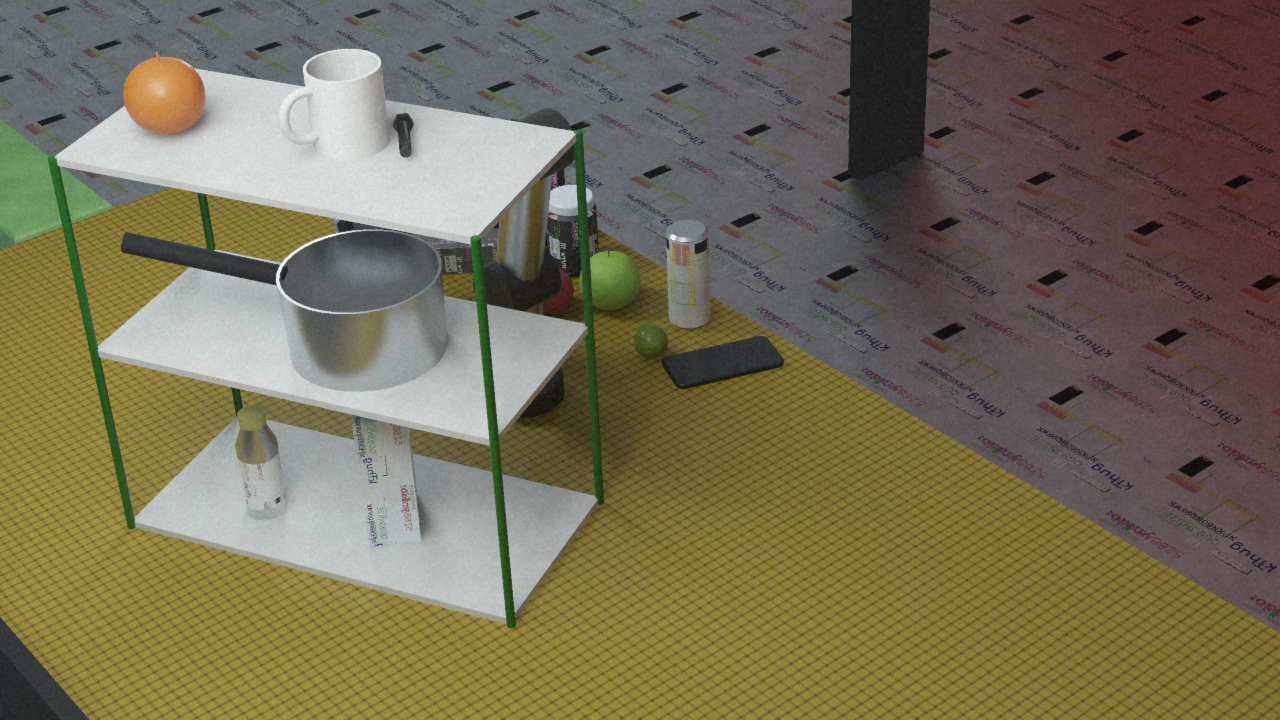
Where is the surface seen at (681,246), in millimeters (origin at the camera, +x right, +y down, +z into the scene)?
(51, -140, 2566)

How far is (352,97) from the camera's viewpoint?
201.5 cm

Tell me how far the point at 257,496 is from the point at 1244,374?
7.003 feet

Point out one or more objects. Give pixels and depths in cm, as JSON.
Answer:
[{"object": "can", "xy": [688, 274], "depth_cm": 258.7}, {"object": "pot", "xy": [343, 286], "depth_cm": 223.1}]

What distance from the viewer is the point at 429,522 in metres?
2.307

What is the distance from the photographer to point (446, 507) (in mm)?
2328

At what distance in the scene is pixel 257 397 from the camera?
2.542 m

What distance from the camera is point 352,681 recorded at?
82.81 inches

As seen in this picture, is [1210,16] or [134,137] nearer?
[134,137]

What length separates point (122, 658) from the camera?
7.041 feet

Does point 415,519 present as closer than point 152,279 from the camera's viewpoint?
Yes

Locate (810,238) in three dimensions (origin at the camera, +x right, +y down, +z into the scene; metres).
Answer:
(0.350, -0.249, 4.260)

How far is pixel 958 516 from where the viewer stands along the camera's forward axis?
7.525ft

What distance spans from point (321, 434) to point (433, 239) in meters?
0.413

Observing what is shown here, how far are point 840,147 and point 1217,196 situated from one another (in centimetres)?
81.4

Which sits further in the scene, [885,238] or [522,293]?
[885,238]

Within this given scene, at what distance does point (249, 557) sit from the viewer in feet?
7.477

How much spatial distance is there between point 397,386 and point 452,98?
2826mm
